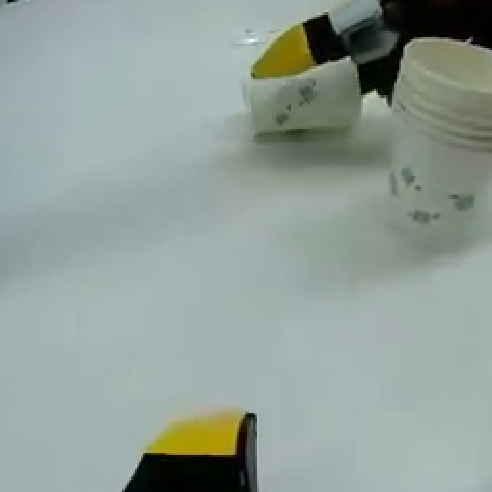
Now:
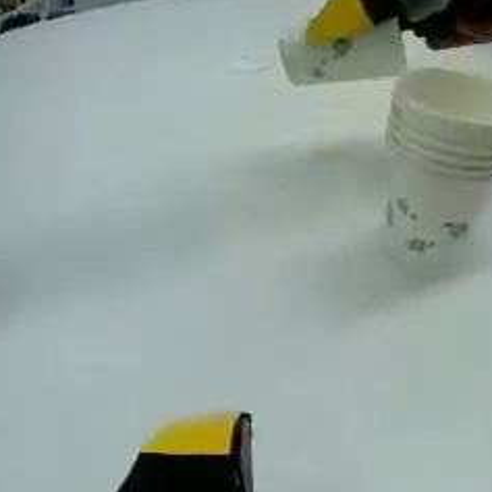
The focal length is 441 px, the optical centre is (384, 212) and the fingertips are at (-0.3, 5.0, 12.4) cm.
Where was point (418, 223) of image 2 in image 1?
[422, 194]
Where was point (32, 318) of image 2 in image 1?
[28, 290]
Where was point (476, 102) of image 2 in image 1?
[485, 71]
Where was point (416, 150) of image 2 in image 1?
[423, 118]
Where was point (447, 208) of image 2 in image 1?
[453, 179]
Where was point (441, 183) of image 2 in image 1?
[447, 153]
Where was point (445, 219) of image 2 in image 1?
[450, 190]
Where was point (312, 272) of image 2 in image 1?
[313, 245]
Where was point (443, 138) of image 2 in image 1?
[451, 107]
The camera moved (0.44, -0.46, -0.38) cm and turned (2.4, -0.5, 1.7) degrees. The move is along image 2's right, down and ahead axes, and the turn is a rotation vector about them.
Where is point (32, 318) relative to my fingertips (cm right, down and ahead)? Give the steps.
Match in image 1: (28, 290)
Lens distortion: too large to triangulate
Depth by eye: about 19.9 cm
Right of the camera: about -21.5 cm
Down from the camera: about 6.5 cm
From the fingertips = (right, down, depth) - fingertips = (-21.5, 6.5, 19.9) - (-0.3, 5.0, 12.4) = (-21.2, 1.5, 7.5) cm
Would the fingertips close on that exact spot? no
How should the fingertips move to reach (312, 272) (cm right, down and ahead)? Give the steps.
Match in image 1: (313, 245)
Lens distortion: small
With the camera's turn undone = (313, 245) rotated by (-2.4, 0.5, -1.7) degrees = (318, 266)
Disparity in x = 318 - 312 = 6 px, too small to triangulate
Depth by eye: about 27.0 cm
Right of the camera: about -4.5 cm
Down from the camera: about 3.8 cm
From the fingertips = (right, down, depth) - fingertips = (-4.5, 3.8, 27.0) - (-0.3, 5.0, 12.4) = (-4.2, -1.2, 14.6) cm
Would the fingertips close on that exact spot? no
